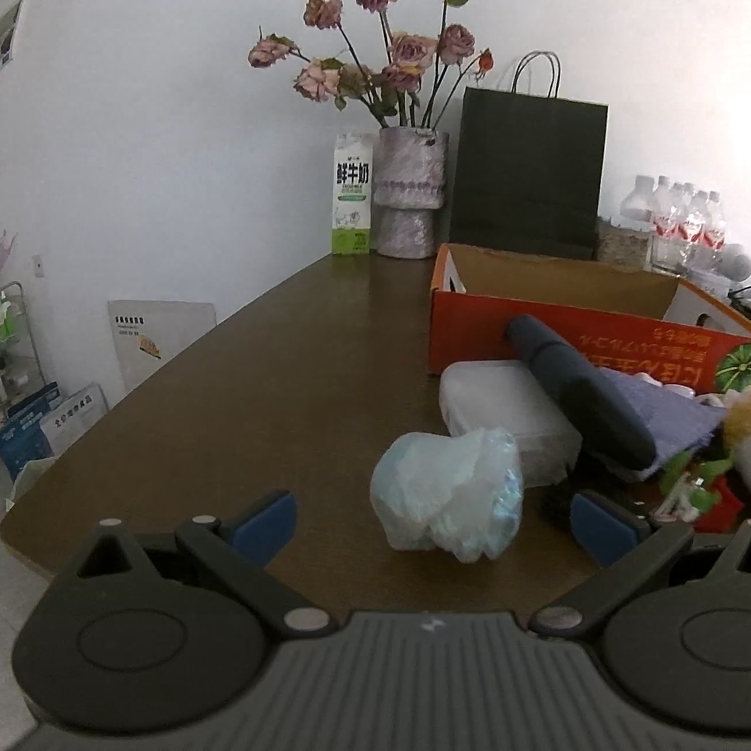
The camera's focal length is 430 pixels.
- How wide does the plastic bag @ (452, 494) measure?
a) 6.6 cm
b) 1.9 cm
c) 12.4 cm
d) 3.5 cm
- a
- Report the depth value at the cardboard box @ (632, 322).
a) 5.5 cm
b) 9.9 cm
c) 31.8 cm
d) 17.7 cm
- c
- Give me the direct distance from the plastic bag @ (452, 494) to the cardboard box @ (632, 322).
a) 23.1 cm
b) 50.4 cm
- a
